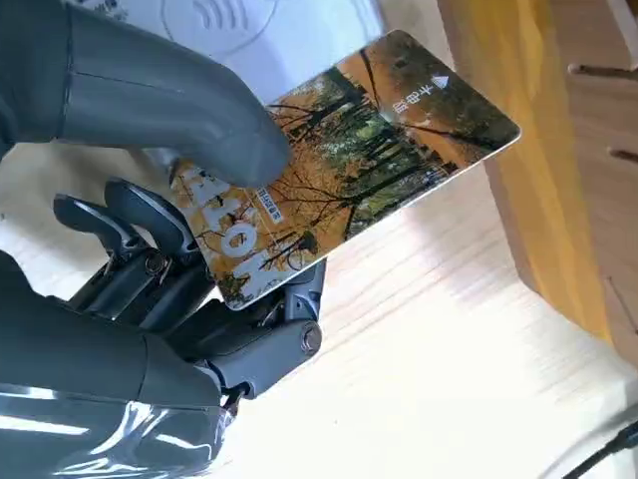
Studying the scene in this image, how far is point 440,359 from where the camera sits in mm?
251

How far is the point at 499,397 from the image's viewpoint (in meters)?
0.286

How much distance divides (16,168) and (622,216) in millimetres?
204

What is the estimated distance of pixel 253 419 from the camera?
0.743 feet

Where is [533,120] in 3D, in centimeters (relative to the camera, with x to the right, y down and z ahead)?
(7.5, -4.2, 15.8)

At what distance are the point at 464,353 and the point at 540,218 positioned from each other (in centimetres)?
10.0

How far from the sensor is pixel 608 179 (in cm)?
14.0

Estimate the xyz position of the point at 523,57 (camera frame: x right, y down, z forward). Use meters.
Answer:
(0.066, -0.059, 0.145)

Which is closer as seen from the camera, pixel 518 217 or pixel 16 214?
pixel 16 214

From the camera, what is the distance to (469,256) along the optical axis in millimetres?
224

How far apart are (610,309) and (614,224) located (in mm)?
50

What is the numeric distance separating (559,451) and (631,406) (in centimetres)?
6.3

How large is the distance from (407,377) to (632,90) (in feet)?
0.592

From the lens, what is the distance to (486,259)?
0.751 feet

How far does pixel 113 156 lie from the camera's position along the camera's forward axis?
0.500 ft

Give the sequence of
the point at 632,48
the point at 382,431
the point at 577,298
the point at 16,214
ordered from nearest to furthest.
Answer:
the point at 632,48
the point at 16,214
the point at 577,298
the point at 382,431

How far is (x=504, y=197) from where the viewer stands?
207 millimetres

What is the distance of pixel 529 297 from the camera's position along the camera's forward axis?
0.252 metres

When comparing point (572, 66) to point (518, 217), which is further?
point (518, 217)

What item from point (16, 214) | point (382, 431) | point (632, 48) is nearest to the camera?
point (632, 48)

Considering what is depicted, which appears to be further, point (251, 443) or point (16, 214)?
point (251, 443)

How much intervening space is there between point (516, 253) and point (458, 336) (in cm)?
5.6

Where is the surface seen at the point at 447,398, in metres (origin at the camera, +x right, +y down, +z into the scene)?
(0.078, 0.097, 0.270)
